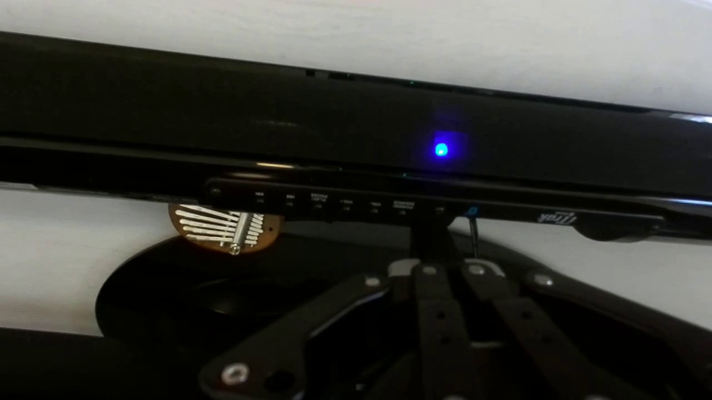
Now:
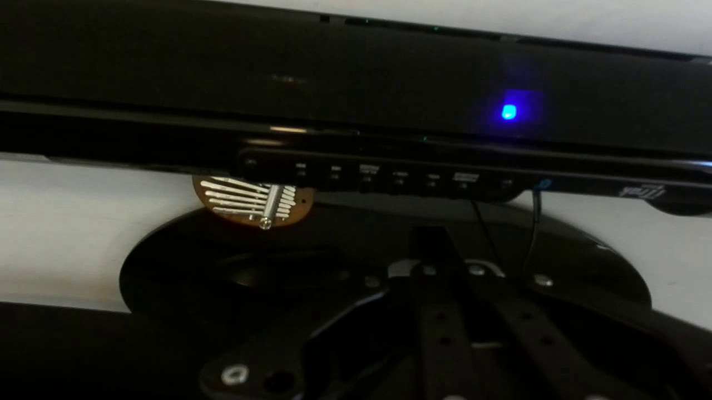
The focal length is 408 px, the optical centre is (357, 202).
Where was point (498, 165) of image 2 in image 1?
[431, 195]
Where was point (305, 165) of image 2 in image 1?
[263, 194]
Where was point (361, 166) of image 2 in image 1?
[312, 195]
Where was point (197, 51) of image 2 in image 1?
[173, 96]
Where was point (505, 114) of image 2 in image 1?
[438, 151]
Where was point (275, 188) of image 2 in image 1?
[243, 216]
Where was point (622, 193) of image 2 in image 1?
[540, 219]
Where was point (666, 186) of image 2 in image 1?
[578, 214]
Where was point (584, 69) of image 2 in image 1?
[506, 115]
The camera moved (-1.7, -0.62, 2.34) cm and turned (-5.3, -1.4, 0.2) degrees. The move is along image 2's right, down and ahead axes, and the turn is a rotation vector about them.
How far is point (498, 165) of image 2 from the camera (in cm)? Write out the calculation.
Match in image 1: (431, 195)
Lens distortion: small
Corrected for the turn = (431, 195) rotated by (5.3, 1.4, -0.2) degrees = (442, 157)
Parallax in x = 442 − 498 = -56 px
Pixels from centre = 442 − 357 = 85 px
Depth = (focal length × move right − pixels from centre × move ahead) ÷ parallax = (408 × (-1.7) − 85 × 2.34) ÷ (-56) = (-693.6 − 198.9) ÷ (-56) = -892.5 ÷ (-56) = 15.9 cm
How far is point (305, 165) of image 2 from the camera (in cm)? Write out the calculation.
Match in image 1: (263, 194)
Lens distortion: small
Corrected for the turn = (263, 194) rotated by (5.3, 1.4, -0.2) degrees = (273, 157)
Parallax in x = 273 − 305 = -32 px
Pixels from centre = 273 − 357 = -84 px
Depth = (focal length × move right − pixels from centre × move ahead) ÷ parallax = (408 × (-1.7) − (-84) × 2.34) ÷ (-32) = (-693.6 − (-196.56)) ÷ (-32) = -497.04 ÷ (-32) = 15.5 cm
